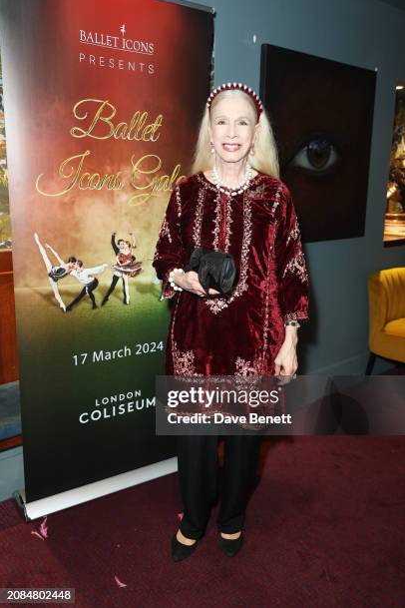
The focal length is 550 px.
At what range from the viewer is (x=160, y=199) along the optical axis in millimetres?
2339

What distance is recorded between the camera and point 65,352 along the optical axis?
2233 mm

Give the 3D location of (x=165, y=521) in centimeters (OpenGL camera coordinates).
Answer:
(-16, -91, -231)

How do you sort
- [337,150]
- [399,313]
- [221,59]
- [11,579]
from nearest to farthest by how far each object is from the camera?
[11,579], [221,59], [337,150], [399,313]

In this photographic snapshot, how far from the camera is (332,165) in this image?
3216 mm

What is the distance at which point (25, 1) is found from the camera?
6.03 feet

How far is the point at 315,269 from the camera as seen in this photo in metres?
3.34

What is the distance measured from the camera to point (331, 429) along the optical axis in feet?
10.3

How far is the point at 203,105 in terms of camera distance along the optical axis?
2.37 m

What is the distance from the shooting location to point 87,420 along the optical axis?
2.37 meters

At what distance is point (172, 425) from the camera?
210cm

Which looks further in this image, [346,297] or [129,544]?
[346,297]

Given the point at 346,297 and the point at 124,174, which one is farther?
the point at 346,297

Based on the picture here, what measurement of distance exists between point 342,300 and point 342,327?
199 millimetres

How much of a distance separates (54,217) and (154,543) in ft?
4.33

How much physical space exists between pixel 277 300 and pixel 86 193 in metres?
0.85

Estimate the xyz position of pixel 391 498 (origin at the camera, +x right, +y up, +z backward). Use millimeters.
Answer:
(854, -879, -2497)

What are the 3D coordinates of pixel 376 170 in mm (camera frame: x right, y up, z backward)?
(1137, 873, -3609)

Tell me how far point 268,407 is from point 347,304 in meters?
1.89

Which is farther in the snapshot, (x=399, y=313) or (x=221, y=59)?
(x=399, y=313)

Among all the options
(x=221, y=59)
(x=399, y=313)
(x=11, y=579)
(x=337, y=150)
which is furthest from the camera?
(x=399, y=313)

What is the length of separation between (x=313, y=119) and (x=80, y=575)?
8.10ft

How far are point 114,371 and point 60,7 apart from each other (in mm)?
1410
